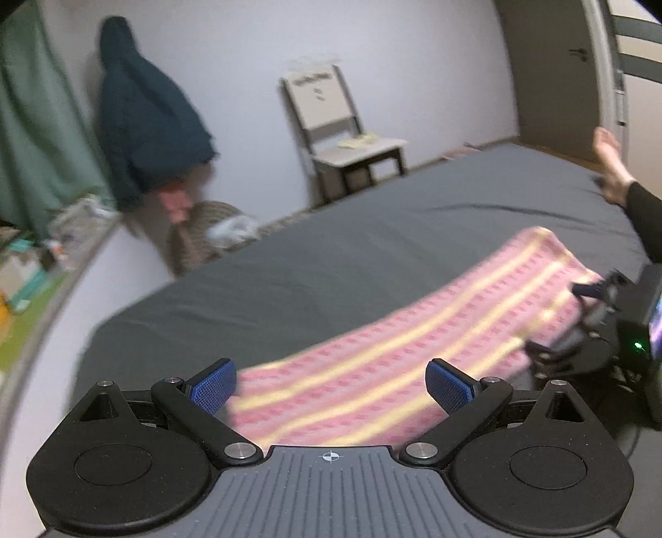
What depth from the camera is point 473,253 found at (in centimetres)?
49.2

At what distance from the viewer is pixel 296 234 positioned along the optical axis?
0.711m

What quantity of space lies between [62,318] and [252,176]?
134.2 centimetres

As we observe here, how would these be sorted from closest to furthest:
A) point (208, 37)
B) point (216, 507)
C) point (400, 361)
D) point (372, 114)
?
point (216, 507), point (400, 361), point (208, 37), point (372, 114)

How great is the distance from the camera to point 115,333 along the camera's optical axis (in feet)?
1.955

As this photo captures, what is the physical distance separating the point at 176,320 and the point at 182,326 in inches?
1.18

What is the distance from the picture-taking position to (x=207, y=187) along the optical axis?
5.217 feet

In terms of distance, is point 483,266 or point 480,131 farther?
point 480,131

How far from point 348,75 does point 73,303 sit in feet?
5.839

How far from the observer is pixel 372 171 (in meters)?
1.862

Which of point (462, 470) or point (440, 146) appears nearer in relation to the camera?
point (462, 470)

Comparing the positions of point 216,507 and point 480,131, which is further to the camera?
point 480,131

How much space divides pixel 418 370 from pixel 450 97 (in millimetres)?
2219

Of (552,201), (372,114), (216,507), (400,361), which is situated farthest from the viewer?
(372,114)

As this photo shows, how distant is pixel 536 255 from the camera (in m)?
0.394

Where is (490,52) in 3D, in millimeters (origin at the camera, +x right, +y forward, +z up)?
(1344, 1709, 1875)

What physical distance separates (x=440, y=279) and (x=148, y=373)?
0.519 meters

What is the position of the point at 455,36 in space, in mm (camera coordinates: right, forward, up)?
(970, 1582, 1821)

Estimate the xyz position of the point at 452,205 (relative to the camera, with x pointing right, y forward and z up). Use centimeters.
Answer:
(28.8, 64.3, 17.6)

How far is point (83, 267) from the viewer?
0.692 metres

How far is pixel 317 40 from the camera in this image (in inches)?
54.38

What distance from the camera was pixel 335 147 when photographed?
1.634 m

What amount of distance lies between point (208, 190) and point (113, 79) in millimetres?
853
